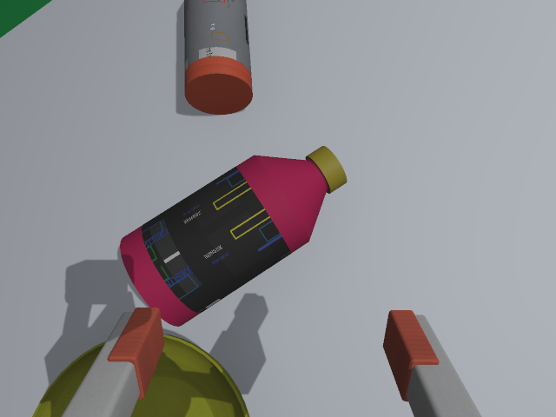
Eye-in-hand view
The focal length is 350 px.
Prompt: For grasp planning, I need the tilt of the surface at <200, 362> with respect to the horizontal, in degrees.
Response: 41

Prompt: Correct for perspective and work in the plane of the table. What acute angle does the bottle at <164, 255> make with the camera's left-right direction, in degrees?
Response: 33

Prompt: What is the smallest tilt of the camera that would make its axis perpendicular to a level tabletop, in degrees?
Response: 18

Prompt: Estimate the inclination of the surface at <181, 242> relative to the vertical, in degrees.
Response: 87

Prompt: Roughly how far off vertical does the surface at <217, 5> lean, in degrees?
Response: 73

